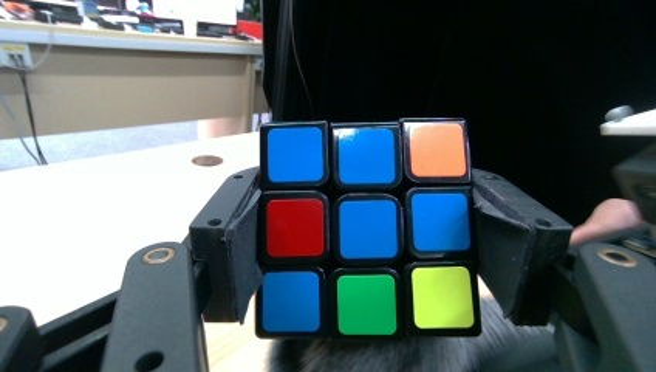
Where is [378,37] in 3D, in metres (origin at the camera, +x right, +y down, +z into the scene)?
(0.198, -0.557, 1.267)

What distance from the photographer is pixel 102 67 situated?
1340 mm

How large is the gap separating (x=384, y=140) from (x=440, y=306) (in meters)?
0.049

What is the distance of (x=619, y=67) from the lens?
2.728 ft

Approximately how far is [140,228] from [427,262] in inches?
13.07

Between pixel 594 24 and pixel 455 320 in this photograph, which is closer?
pixel 455 320

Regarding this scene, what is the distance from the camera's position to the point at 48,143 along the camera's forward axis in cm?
131.2

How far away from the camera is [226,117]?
1844 millimetres

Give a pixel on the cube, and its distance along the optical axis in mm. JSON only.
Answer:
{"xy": [369, 228], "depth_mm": 95}

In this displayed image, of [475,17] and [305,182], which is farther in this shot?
[475,17]

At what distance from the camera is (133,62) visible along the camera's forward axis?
141.4cm

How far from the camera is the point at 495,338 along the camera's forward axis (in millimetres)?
121

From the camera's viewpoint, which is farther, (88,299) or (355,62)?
(355,62)

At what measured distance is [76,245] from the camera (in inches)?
12.02

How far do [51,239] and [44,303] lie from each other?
86 millimetres

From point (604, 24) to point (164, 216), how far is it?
42.41 inches

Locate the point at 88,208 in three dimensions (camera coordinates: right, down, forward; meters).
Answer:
(-0.257, 0.025, 0.361)

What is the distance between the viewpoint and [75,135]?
136.3 cm
